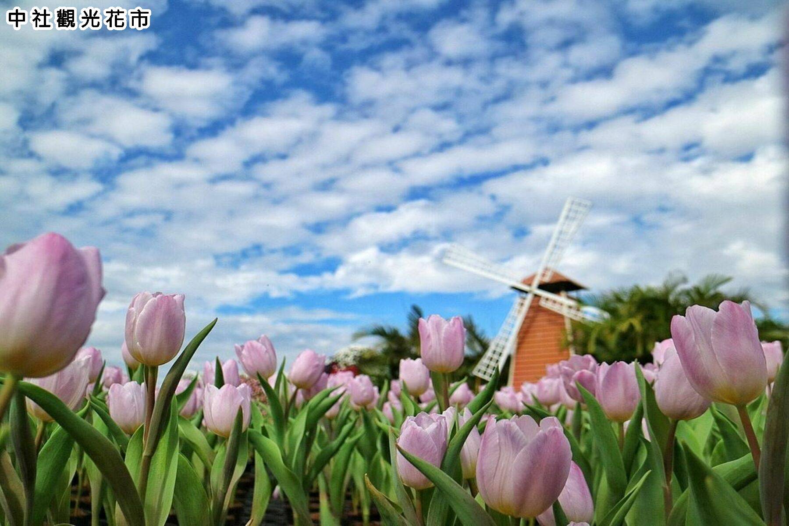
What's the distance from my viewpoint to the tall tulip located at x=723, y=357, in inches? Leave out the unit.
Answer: 30.8
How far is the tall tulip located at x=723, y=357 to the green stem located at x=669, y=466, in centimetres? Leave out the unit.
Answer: 10.1
